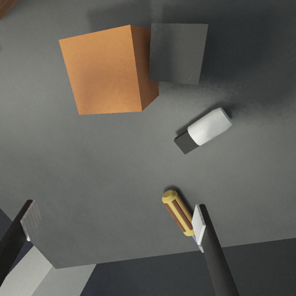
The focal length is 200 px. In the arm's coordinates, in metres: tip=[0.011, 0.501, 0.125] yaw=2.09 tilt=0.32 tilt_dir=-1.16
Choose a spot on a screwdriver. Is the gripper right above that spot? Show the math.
Screwdriver: pixel (180, 213)
Spot straight below the gripper: (157, 140)
Offset right in the image ≈ 0.035 m
Offset up in the image ≈ -0.072 m
Image right, in the arm's axes = (cos(yaw), sin(yaw)) = (cos(2.09), sin(2.09)) = (-0.496, 0.868)
Image up, in the arm's axes = (-sin(yaw), cos(yaw)) = (-0.868, -0.496)
Move = offset right × image right + offset up × image up = 0.035 × (-0.496, 0.868) + (-0.072) × (-0.868, -0.496) = (0.045, 0.066) m
Target = tip + move = (0.011, 0.501) + (0.045, 0.066) = (0.056, 0.567) m
Length of the move = √(0.045² + 0.066²) = 0.080 m
Lined up (within 0.02 m)? 0.080 ≥ 0.02, so no
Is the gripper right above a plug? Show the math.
Plug: pixel (203, 130)
Spot straight below the gripper: (157, 140)
Offset right in the image ≈ 0.041 m
Offset up in the image ≈ 0.024 m
Image right, in the arm's axes = (cos(yaw), sin(yaw)) = (cos(2.09), sin(2.09)) = (-0.496, 0.868)
Image up, in the arm's axes = (-sin(yaw), cos(yaw)) = (-0.868, -0.496)
Move = offset right × image right + offset up × image up = 0.041 × (-0.496, 0.868) + 0.024 × (-0.868, -0.496) = (-0.041, 0.024) m
Target = tip + move = (0.011, 0.501) + (-0.041, 0.024) = (-0.030, 0.525) m
Length of the move = √((-0.041)² + 0.024²) = 0.048 m
Lined up (within 0.02 m)? 0.048 ≥ 0.02, so no
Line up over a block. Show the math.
Block: pixel (177, 52)
Spot straight below the gripper: (157, 140)
Offset right in the image ≈ 0.016 m
Offset up in the image ≈ 0.082 m
Image right, in the arm's axes = (cos(yaw), sin(yaw)) = (cos(2.09), sin(2.09)) = (-0.496, 0.868)
Image up, in the arm's axes = (-sin(yaw), cos(yaw)) = (-0.868, -0.496)
Move = offset right × image right + offset up × image up = 0.016 × (-0.496, 0.868) + 0.082 × (-0.868, -0.496) = (-0.079, -0.027) m
Target = tip + move = (0.011, 0.501) + (-0.079, -0.027) = (-0.068, 0.474) m
Length of the move = √((-0.079)² + (-0.027)²) = 0.083 m
Lined up before the move (within 0.02 m)? 0.083 ≥ 0.02, so no
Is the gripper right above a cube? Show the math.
Cube: pixel (110, 70)
Spot straight below the gripper: (157, 140)
Offset right in the image ≈ -0.025 m
Offset up in the image ≈ 0.069 m
Image right, in the arm's axes = (cos(yaw), sin(yaw)) = (cos(2.09), sin(2.09)) = (-0.496, 0.868)
Image up, in the arm's axes = (-sin(yaw), cos(yaw)) = (-0.868, -0.496)
Move = offset right × image right + offset up × image up = -0.025 × (-0.496, 0.868) + 0.069 × (-0.868, -0.496) = (-0.047, -0.056) m
Target = tip + move = (0.011, 0.501) + (-0.047, -0.056) = (-0.036, 0.445) m
Length of the move = √((-0.047)² + (-0.056)²) = 0.073 m
Lined up (within 0.02 m)? 0.073 ≥ 0.02, so no
